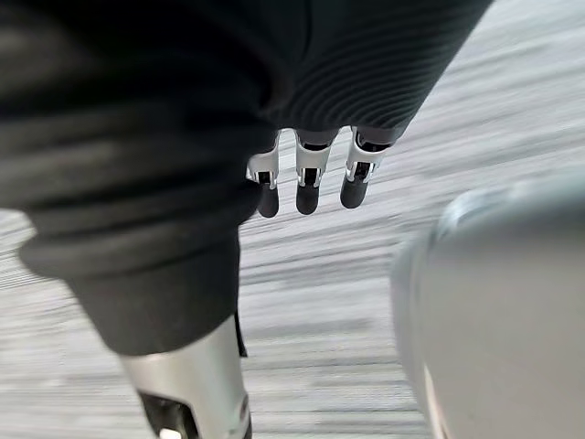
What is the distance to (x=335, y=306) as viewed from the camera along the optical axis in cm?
55.1

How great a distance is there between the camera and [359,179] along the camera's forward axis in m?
0.168

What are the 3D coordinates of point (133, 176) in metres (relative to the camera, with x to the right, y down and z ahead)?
(-0.025, -0.009, 0.046)

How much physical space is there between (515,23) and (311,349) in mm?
777

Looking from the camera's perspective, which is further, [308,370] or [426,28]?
[308,370]

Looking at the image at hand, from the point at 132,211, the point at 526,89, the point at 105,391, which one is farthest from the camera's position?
the point at 105,391

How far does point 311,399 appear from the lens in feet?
1.761

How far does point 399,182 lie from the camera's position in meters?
0.549

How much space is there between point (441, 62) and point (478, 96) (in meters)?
0.613

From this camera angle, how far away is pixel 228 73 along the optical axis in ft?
0.163

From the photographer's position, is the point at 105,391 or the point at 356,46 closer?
the point at 356,46

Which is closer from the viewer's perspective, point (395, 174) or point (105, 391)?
point (395, 174)

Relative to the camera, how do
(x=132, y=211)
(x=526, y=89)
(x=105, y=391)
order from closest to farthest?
(x=132, y=211) < (x=526, y=89) < (x=105, y=391)

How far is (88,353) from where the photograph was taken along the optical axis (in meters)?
0.712

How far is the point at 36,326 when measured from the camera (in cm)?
78.0

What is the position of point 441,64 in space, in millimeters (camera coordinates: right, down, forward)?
(42, -45, 74)

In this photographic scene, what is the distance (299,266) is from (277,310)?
103mm

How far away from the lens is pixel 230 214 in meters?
0.061

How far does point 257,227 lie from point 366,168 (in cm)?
48.6

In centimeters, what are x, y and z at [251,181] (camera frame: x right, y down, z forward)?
(-0.8, -1.2, 6.7)

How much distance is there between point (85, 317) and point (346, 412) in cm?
68.8

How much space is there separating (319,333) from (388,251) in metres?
0.210

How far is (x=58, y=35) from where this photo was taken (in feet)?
0.115
